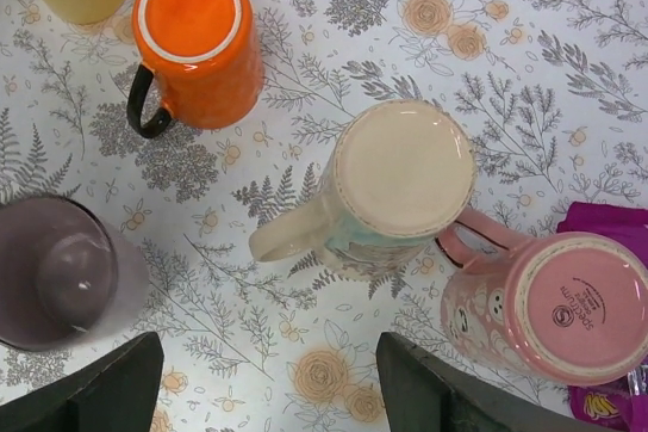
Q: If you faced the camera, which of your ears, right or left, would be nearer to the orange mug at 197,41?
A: right
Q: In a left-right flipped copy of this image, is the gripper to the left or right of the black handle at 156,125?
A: left
